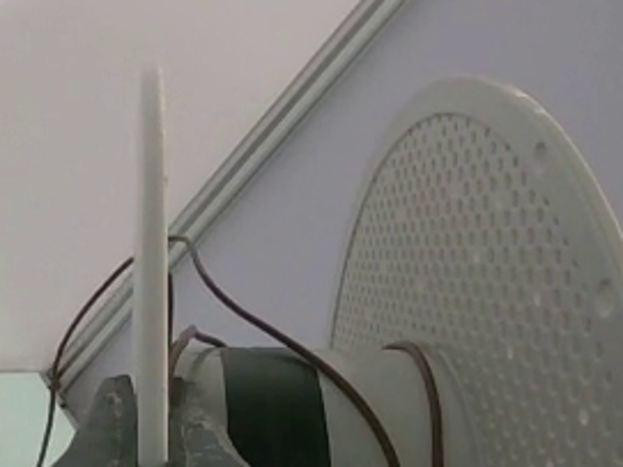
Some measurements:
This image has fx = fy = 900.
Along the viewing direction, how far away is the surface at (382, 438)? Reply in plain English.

Estimated at 172 millimetres.

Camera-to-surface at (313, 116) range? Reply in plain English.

Its depth is about 1027 millimetres.

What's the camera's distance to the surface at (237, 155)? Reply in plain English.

It's roughly 1038 millimetres from the lens.

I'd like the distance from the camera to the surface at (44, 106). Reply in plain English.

771 millimetres.

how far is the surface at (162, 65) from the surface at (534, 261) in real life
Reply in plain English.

They're about 728 millimetres apart.

